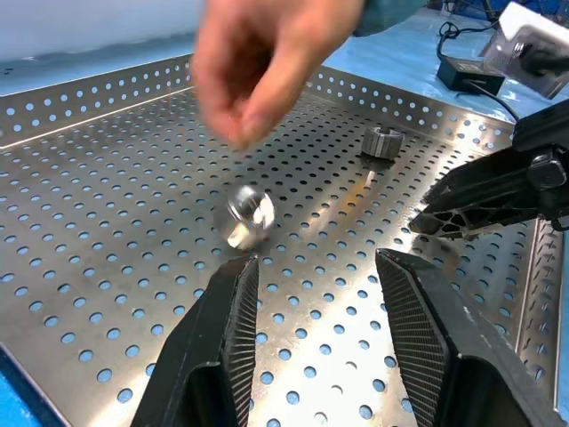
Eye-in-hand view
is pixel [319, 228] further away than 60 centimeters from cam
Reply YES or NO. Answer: NO
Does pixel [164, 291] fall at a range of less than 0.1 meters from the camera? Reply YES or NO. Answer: NO
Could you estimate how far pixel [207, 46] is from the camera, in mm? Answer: 194 millimeters
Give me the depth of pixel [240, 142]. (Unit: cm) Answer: 20.9 centimeters
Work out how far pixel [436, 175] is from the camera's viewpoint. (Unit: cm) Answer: 32.6 centimeters
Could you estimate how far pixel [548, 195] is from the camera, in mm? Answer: 183 millimeters
